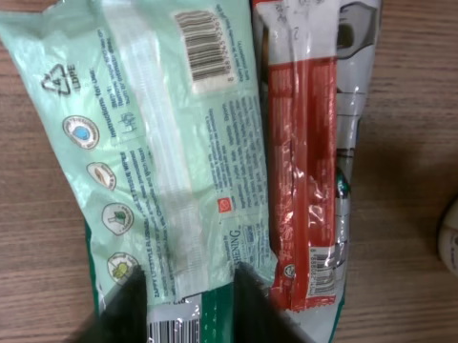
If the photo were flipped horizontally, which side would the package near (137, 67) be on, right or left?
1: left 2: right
2
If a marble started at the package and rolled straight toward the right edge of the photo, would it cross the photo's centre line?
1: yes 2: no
1
